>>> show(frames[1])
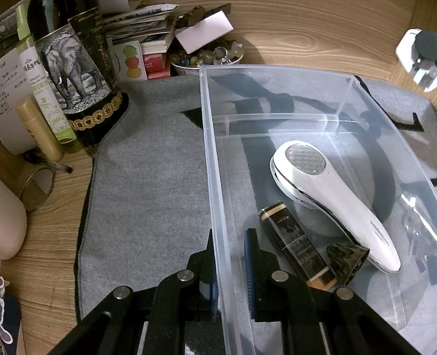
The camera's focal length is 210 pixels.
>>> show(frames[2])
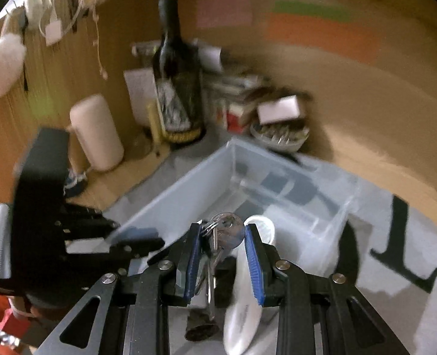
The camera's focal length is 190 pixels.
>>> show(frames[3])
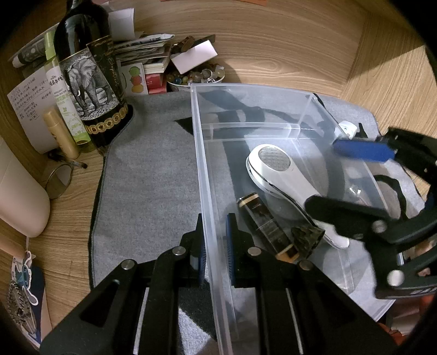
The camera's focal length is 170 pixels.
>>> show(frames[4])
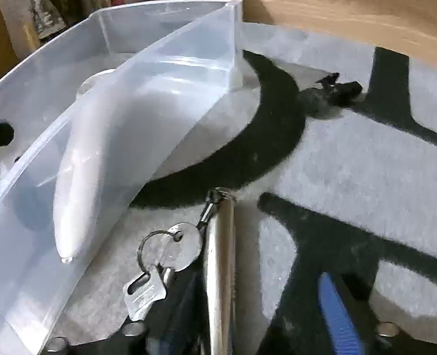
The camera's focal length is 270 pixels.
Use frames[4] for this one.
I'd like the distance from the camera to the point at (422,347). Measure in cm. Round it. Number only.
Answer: 5
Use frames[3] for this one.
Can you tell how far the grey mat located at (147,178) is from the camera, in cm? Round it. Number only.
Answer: 18
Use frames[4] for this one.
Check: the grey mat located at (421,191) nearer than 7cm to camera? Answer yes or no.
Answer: No.
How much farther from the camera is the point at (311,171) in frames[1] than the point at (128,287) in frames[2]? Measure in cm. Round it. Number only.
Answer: 8
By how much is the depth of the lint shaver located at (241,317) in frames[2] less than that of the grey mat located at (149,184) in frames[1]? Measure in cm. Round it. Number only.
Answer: 6
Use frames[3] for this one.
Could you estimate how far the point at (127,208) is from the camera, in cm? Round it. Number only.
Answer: 16
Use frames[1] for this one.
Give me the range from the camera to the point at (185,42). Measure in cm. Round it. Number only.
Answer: 23
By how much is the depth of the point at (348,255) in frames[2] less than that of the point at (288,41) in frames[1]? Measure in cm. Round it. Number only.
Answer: 13
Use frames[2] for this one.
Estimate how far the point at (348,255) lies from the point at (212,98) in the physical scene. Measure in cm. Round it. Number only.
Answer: 32
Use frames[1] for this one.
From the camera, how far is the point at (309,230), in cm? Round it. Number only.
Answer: 16
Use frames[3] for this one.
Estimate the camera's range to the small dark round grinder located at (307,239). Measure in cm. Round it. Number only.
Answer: 12
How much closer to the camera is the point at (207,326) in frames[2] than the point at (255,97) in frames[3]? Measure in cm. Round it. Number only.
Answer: 6
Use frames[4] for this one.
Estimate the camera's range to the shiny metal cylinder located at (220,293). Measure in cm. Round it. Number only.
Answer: 10
